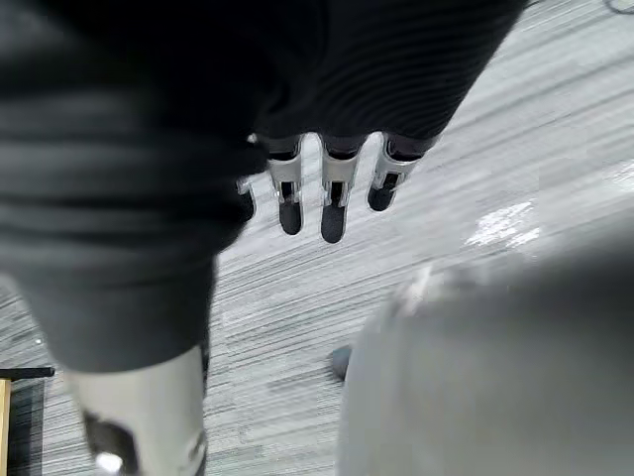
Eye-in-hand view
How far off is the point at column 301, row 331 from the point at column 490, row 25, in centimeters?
58.4 cm

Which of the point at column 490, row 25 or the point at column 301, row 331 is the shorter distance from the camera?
the point at column 490, row 25

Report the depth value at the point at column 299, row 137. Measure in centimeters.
9.7 cm

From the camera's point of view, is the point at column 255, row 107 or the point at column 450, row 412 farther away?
the point at column 450, row 412

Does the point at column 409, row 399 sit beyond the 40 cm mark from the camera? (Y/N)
N

